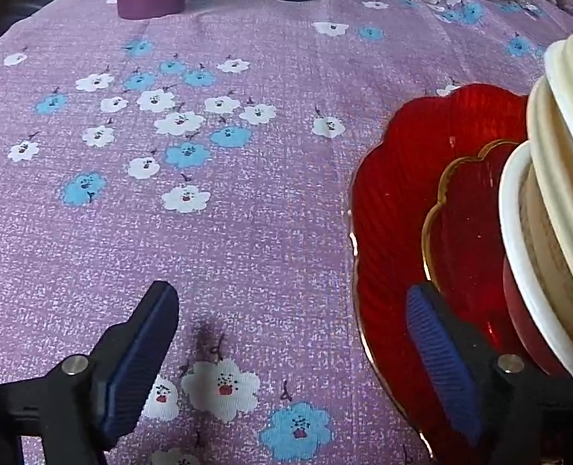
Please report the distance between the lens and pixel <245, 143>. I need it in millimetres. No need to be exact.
197 millimeters
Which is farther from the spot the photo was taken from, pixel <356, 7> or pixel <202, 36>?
pixel <356, 7>
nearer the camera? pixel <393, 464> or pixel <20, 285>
pixel <393, 464>
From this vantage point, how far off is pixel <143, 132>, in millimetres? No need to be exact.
199 millimeters
